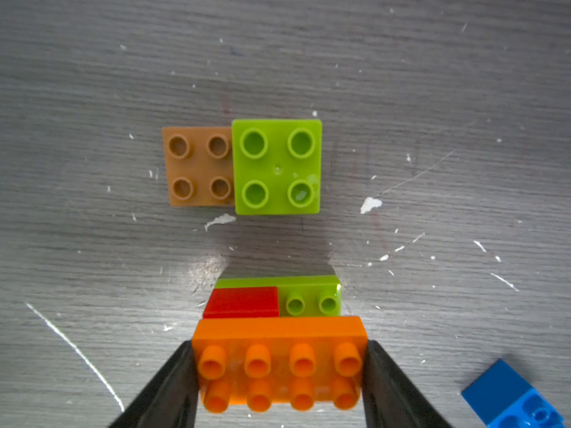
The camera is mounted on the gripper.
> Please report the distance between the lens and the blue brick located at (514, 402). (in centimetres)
12.3
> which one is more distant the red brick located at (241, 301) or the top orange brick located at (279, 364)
red brick
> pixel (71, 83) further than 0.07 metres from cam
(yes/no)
yes
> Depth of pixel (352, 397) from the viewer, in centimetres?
8.7
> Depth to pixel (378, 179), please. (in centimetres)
11.5
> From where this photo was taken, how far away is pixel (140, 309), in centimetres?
12.6
